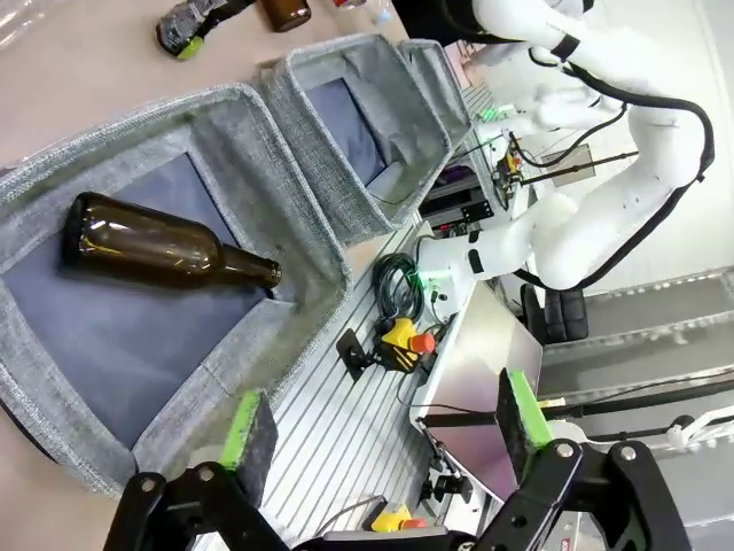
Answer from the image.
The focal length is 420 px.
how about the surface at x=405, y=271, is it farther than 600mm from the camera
yes

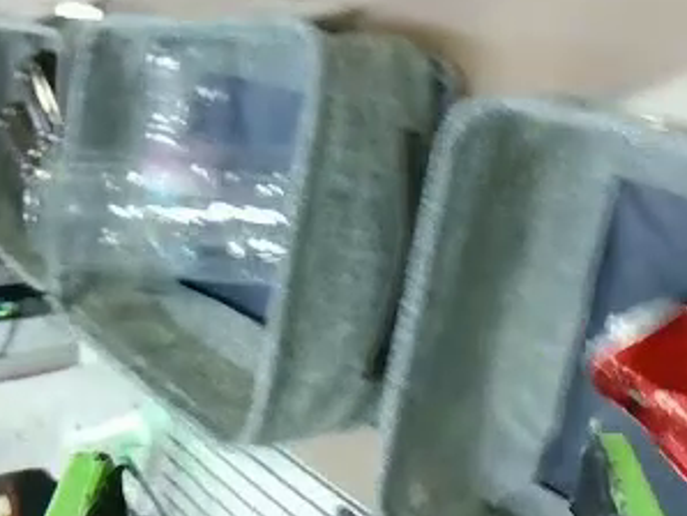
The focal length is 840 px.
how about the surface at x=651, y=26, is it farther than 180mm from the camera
yes

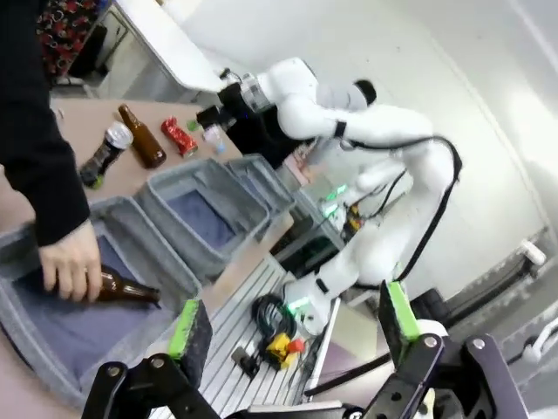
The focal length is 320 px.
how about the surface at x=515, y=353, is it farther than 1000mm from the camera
yes

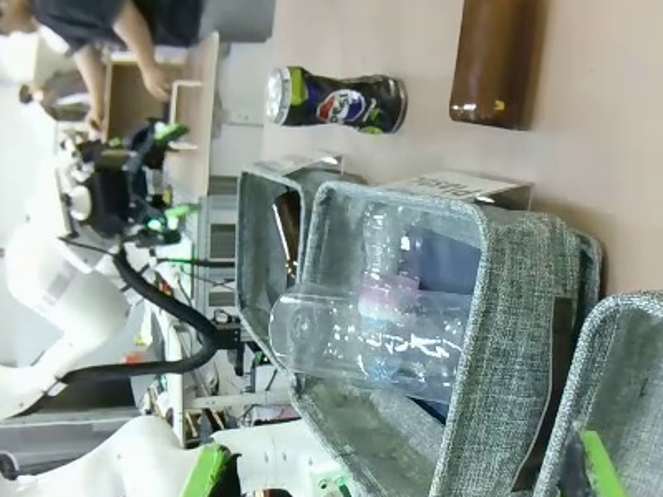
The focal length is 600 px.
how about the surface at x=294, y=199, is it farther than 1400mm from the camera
no

